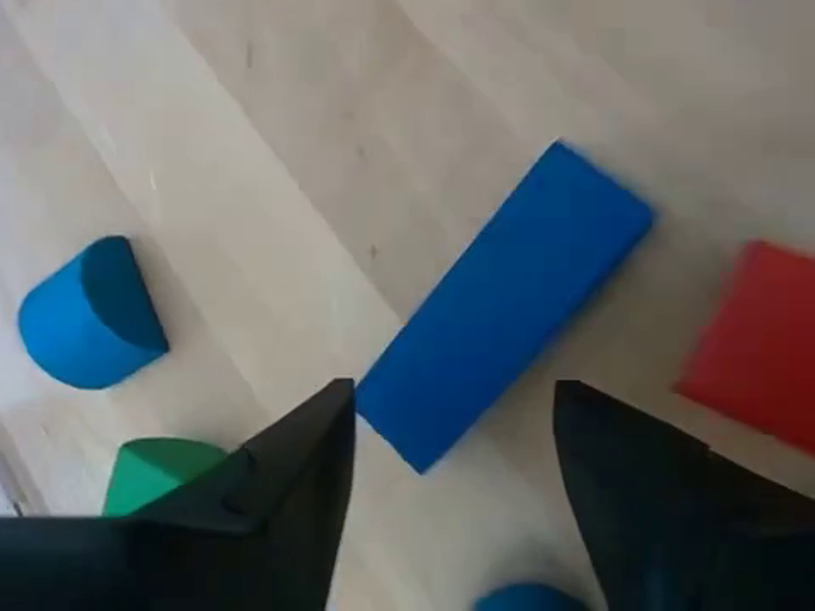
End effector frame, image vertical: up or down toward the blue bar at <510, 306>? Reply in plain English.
For pointing at the blue bar at <510, 306>, the required shift in the wrist image is up.
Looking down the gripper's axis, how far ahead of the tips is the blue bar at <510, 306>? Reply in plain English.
The fingertips would come level with the blue bar at <510, 306> after a forward move of 6 millimeters.
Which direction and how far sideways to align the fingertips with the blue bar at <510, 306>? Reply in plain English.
The horizontal offset in the image from the tool tip to the blue bar at <510, 306> is 9 millimeters right.
